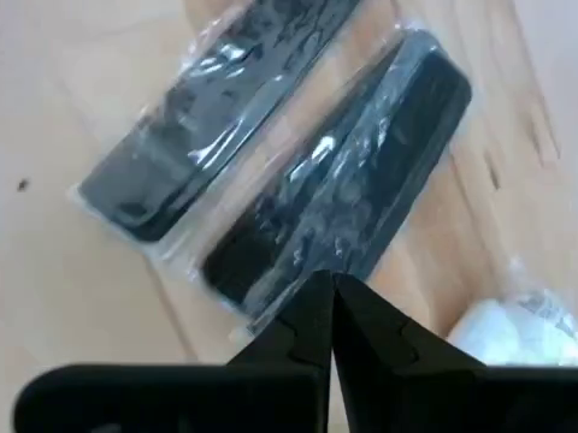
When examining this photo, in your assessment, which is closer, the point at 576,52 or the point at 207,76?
the point at 207,76

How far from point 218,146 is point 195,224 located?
1.06 inches

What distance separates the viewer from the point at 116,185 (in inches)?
4.81

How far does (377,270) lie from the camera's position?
0.148m

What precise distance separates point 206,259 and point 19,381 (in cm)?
6.6

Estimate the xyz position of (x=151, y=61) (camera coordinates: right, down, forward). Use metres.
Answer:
(-0.044, -0.049, 0.125)

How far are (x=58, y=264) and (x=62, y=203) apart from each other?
0.018 m

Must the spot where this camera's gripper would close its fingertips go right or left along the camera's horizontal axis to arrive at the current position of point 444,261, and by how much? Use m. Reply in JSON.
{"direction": "right", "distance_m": 0.050}

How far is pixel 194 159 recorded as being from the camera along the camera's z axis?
128 mm

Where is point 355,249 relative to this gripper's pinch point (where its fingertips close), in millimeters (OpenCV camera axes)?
(12, -7, 33)

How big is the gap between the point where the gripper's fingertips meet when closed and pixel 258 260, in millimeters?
34

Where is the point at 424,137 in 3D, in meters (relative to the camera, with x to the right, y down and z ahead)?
(0.051, -0.030, 0.147)

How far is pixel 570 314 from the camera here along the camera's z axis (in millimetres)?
174

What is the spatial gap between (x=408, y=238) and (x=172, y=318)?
3.58 inches

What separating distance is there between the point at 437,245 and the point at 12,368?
0.151 meters

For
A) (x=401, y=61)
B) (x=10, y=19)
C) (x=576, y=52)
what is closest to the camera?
(x=10, y=19)

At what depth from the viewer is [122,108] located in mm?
123

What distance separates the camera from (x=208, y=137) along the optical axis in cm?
13.0

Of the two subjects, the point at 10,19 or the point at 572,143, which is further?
the point at 572,143

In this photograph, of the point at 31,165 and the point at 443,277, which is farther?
the point at 443,277

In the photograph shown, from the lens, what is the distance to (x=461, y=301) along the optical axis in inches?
6.24

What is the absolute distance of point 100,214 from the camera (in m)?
0.122

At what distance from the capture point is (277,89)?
136 millimetres

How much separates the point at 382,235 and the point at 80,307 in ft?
0.342

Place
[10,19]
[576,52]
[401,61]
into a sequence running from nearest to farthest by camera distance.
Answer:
[10,19] < [401,61] < [576,52]

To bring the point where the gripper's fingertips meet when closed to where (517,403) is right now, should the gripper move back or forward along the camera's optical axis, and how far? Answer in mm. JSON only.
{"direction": "back", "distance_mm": 74}

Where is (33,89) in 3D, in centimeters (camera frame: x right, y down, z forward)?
(-7.6, -3.8, 11.7)
